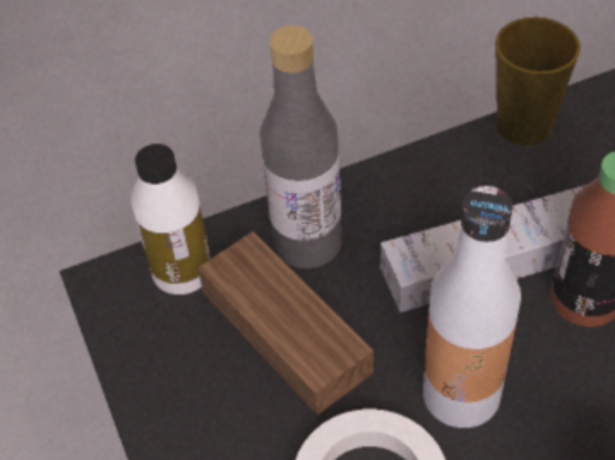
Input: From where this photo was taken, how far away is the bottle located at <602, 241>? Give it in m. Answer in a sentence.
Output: Its depth is about 0.76 metres.
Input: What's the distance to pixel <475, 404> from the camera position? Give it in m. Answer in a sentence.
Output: That's 0.77 metres.
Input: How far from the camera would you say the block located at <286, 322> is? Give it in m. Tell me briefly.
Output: Looks like 0.82 metres.
